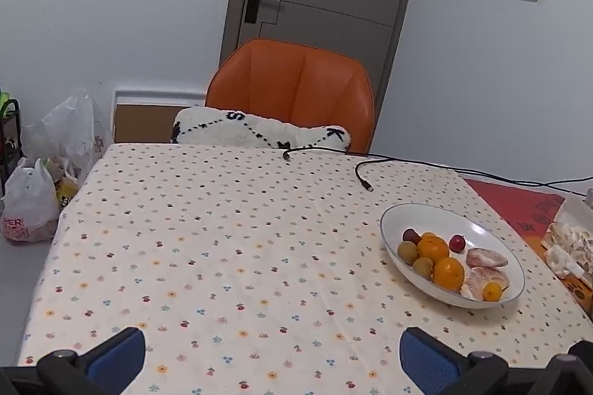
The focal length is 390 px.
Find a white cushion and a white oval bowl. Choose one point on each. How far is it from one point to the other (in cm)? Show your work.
White cushion: pixel (257, 133), depth ≈ 101.9 cm
White oval bowl: pixel (423, 209), depth ≈ 53.8 cm
Offset in the image plane ≈ 35.8 cm
Depth offset = 101.9 - 53.8 = 48.1 cm
Total distance = sqrt(offset in the image plane^2 + depth offset^2) = sqrt(35.8^2 + 48.1^2) = 60.0 cm
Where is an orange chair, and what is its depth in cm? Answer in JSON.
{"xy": [294, 92], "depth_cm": 110.3}
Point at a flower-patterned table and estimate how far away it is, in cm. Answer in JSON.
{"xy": [225, 255], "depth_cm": 43.3}
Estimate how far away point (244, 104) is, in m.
1.093
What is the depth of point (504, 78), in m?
1.153
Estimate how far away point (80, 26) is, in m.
1.449
